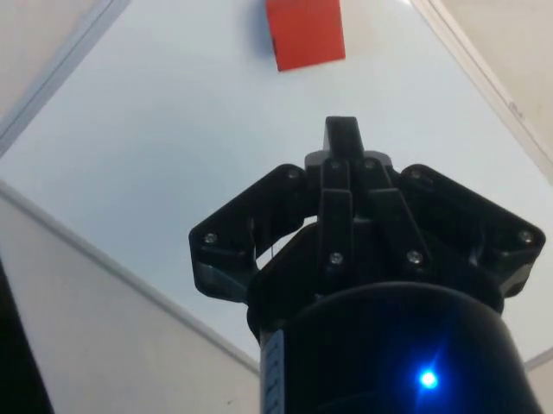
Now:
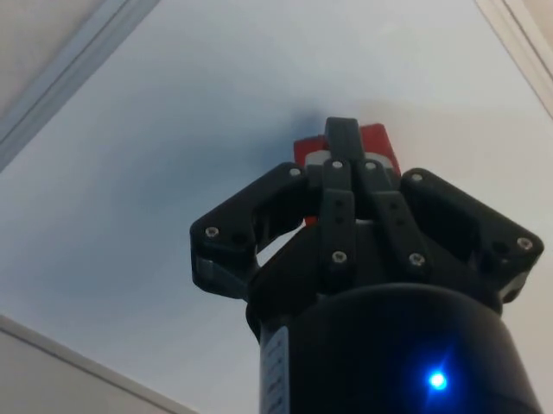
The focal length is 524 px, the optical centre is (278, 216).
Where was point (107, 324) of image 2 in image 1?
[131, 223]
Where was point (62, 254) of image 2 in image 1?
[101, 156]
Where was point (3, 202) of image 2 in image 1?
[64, 110]
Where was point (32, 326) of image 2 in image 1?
[75, 224]
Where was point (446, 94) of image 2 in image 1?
[362, 22]
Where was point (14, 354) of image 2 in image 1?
[59, 252]
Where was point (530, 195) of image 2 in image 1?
[433, 103]
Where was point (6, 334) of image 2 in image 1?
[55, 232]
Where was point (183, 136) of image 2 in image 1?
[187, 56]
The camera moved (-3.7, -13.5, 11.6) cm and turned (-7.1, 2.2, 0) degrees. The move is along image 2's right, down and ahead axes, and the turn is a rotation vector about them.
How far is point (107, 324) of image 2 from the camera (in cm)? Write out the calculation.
In image 1: (131, 223)
Lens distortion: small
Without the rotation = (131, 223) rotated by (7.1, -2.2, 0) degrees = (108, 158)
Shift in y = 158 - 324 = -166 px
Pixels from centre = 158 - 216 = -58 px
Depth = (focal length * move down - pixels from centre * move ahead) / shift = (524 * (-13.5) - (-58) * 11.6) / (-166) = (-7074 - (-672.8)) / (-166) = -6401.2 / (-166) = 38.6 cm
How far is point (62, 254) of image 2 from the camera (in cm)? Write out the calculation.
In image 1: (101, 156)
Lens distortion: small
Without the rotation = (101, 156) rotated by (7.1, -2.2, 0) degrees = (74, 88)
Shift in y = 88 - 254 = -166 px
Pixels from centre = 88 - 216 = -128 px
Depth = (focal length * move down - pixels from centre * move ahead) / shift = (524 * (-13.5) - (-128) * 11.6) / (-166) = (-7074 - (-1484.8)) / (-166) = -5589.2 / (-166) = 33.7 cm
